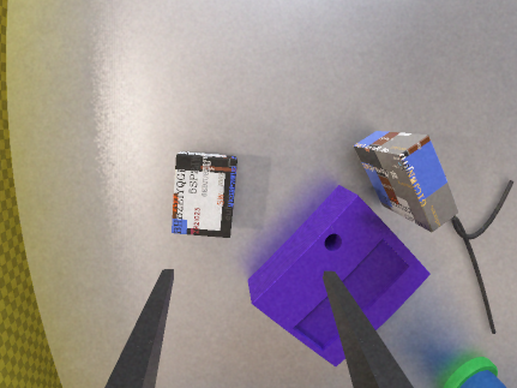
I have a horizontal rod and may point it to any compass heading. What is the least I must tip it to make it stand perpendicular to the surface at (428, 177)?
About 90 deg.

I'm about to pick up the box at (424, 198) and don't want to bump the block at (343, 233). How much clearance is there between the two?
About 0.016m.

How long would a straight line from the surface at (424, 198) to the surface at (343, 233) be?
About 0.075m.

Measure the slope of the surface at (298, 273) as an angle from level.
About 0 deg.

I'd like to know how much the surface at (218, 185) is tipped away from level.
About 0 deg.

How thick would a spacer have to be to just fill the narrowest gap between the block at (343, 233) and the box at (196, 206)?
About 0.050m.

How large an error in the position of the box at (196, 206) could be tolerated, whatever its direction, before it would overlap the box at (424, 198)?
About 0.110m.

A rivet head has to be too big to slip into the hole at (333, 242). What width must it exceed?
About 0.015m.

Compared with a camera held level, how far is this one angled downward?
About 77 deg.

